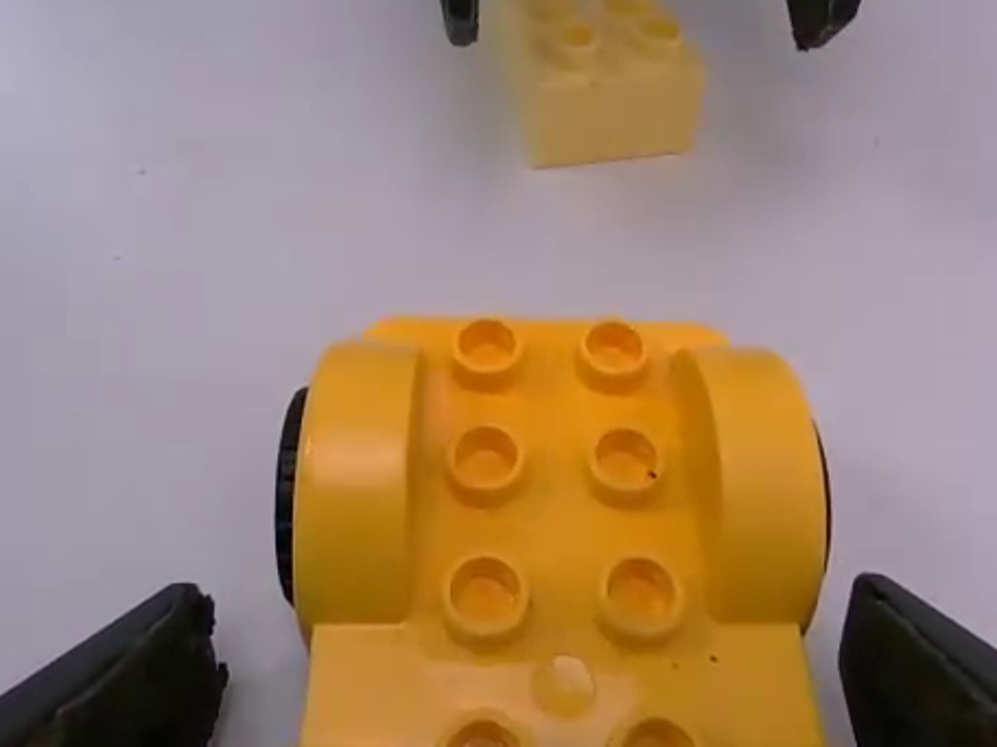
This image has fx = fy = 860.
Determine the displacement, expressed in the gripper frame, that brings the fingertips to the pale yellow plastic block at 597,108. Right by 0.013 meters, then up by 0.037 meters, then forward by 0.093 meters
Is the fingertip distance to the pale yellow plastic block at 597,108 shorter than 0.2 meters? Yes
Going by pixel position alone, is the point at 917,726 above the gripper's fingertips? No
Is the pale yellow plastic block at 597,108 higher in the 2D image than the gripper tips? Yes
